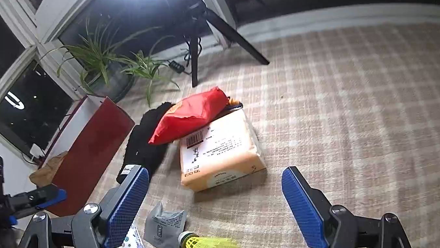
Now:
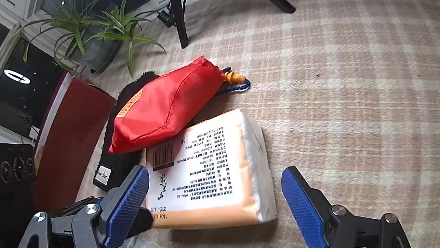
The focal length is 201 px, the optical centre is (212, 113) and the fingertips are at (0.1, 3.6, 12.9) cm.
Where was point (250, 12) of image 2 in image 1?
[240, 65]
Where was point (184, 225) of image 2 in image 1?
[211, 173]
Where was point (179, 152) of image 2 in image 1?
[207, 134]
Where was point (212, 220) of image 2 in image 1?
[231, 162]
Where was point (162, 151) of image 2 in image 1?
[193, 136]
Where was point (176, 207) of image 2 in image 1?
[206, 163]
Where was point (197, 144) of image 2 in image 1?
[218, 128]
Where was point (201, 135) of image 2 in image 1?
[221, 123]
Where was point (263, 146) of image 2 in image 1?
[254, 130]
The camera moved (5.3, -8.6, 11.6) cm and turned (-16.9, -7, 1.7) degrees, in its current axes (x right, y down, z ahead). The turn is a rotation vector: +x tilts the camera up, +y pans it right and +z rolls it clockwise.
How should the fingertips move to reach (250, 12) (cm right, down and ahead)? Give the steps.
Match in image 1: (240, 65)
Lens distortion: too large to triangulate
Estimated depth ≈ 24.5 cm
Right of the camera ≈ 5.2 cm
Down from the camera ≈ -13.7 cm
Offset = (right, down, depth) - fingertips = (5.2, -13.7, 24.5) - (0.1, 3.6, 12.9) = (5.1, -17.3, 11.6) cm
Would the fingertips close on that exact spot? no
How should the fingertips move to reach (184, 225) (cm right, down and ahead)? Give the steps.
Match in image 1: (211, 173)
Lens distortion: too large to triangulate
Estimated depth ≈ 13.5 cm
Right of the camera ≈ -2.1 cm
Down from the camera ≈ 8.4 cm
Offset = (right, down, depth) - fingertips = (-2.1, 8.4, 13.5) - (0.1, 3.6, 12.9) = (-2.2, 4.8, 0.6) cm
Would the fingertips close on that exact spot? no
